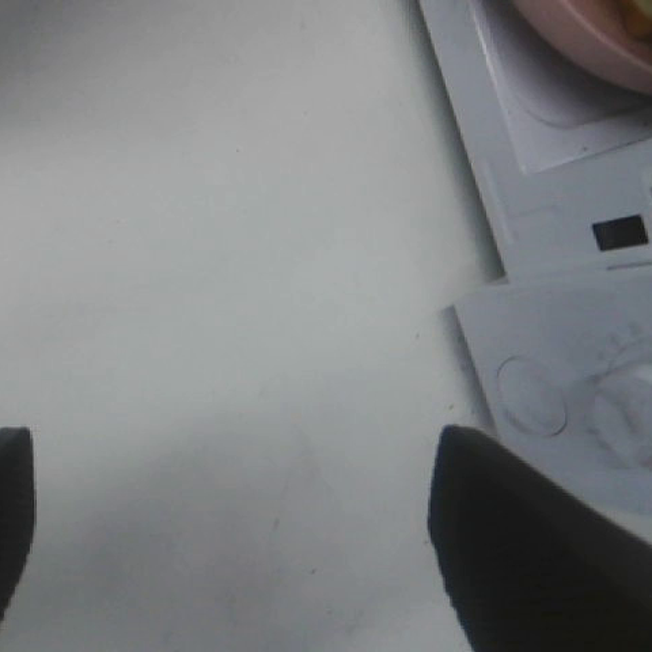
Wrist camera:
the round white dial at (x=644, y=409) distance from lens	222mm
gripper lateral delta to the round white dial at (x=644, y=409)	134mm to the right
